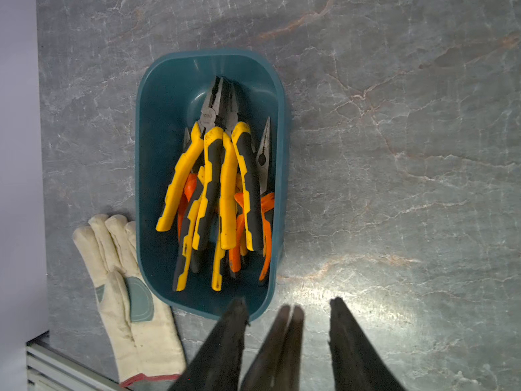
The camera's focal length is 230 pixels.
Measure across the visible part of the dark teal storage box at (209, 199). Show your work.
Real span ≈ 24.8 cm
Edge pixels: (206, 317), (215, 50)
Span in the image = √((215 − 206)² + (317 − 50)²) = 267 px
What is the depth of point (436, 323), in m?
0.23
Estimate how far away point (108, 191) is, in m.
0.35
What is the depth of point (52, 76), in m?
0.37
